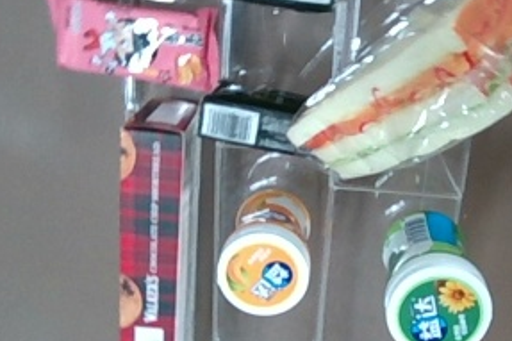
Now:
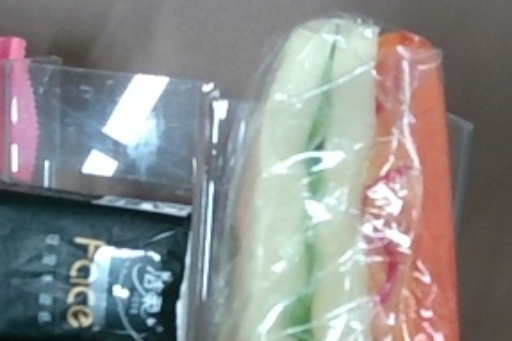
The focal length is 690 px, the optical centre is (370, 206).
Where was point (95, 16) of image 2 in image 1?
out of view
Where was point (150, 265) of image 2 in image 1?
out of view
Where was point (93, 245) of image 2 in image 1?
out of view
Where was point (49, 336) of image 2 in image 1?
out of view
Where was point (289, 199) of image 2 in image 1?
out of view
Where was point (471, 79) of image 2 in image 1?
out of view
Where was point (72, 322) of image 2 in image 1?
out of view
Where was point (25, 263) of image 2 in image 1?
out of view
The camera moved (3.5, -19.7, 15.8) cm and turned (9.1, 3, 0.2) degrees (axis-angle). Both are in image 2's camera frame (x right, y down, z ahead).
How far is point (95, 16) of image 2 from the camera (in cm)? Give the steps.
Same point in image 1: out of view, so can't triangulate
Depth ≈ 32.9 cm
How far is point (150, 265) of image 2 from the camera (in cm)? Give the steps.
Same point in image 1: out of view, so can't triangulate
Depth ≈ 23.2 cm
